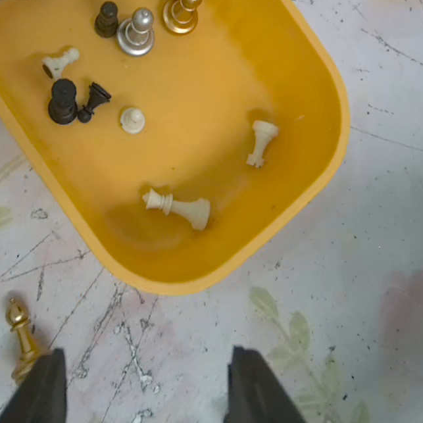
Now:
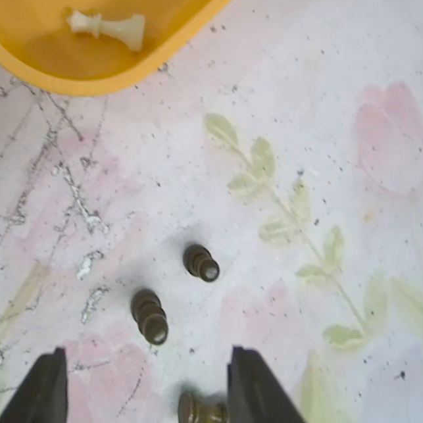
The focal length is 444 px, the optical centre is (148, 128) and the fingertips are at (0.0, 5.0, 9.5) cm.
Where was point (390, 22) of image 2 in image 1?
[414, 214]
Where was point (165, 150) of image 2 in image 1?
[214, 317]
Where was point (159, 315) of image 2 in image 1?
out of view
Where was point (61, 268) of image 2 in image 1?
out of view
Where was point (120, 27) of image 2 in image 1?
[189, 209]
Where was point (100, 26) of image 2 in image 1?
[171, 206]
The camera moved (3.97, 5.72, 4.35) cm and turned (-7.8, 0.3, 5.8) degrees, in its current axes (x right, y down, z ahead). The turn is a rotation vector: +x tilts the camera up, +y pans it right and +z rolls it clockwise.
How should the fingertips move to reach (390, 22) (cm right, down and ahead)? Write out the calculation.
Same point in image 1: (414, 214)
Lens distortion: small, but non-square pixels can throw off triangulation
Depth by eye ≈ 27.8 cm
Right of the camera ≈ 15.2 cm
Down from the camera ≈ -6.2 cm
Offset = (right, down, depth) - fingertips = (15.2, -6.2, 27.8) - (0.0, 5.0, 9.5) = (15.2, -11.2, 18.3) cm
Would closing now pinch that exact spot? no
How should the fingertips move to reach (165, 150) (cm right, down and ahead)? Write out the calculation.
Same point in image 1: (214, 317)
Lens distortion: small, but non-square pixels can throw off triangulation
Depth by eye ≈ 25.0 cm
Right of the camera = (x - centre x) · depth / focal length = (165 - 148) · 25.0 / 444 = 1.0 cm
Down from the camera = (y - centre y) · depth / focal length = (150 - 128) · 25.0 / 444 = 1.2 cm
Offset = (right, down, depth) - fingertips = (1.0, 1.2, 25.0) - (0.0, 5.0, 9.5) = (1.0, -3.8, 15.5) cm
Would closing now pinch that exact spot? no
